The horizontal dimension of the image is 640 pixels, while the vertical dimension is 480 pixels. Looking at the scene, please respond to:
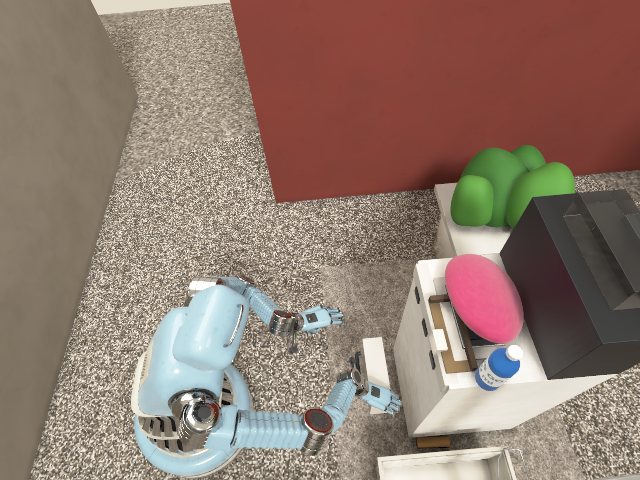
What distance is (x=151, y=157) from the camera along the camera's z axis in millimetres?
2860

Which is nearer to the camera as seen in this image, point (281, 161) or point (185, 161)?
point (281, 161)

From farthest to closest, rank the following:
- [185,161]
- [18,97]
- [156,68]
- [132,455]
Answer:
[156,68], [185,161], [18,97], [132,455]

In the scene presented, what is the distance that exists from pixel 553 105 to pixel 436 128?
1.950 feet

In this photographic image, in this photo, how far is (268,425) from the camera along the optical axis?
105.6 centimetres

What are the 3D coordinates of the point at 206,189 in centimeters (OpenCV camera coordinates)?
(-74.7, -33.2, 266.2)

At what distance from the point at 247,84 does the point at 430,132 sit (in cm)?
175.6

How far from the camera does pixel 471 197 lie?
5.688ft

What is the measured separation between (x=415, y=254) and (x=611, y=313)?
1427mm

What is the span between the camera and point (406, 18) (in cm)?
165.5

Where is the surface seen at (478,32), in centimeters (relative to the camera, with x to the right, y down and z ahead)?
(67.7, -88.6, 172.7)

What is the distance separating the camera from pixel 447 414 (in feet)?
4.51

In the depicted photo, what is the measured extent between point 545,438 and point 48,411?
2.27 meters

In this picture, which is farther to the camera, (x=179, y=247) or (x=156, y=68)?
(x=156, y=68)

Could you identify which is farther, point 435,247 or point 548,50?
point 435,247

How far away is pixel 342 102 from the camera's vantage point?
1971mm

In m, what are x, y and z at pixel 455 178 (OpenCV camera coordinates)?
(0.836, -0.379, 2.494)

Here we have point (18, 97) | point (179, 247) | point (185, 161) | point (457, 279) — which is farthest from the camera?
point (185, 161)

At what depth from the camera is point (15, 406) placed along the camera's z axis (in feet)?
5.67

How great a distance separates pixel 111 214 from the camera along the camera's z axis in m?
2.59

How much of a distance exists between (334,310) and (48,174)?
5.495ft

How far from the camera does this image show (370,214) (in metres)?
2.47

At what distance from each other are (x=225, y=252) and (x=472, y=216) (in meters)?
1.37
